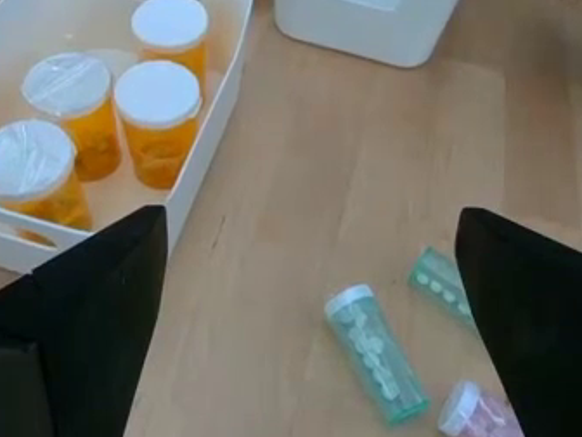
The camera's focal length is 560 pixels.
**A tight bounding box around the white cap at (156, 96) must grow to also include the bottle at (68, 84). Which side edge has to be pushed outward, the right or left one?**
left

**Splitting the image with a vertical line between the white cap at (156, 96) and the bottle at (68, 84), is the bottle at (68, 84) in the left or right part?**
left

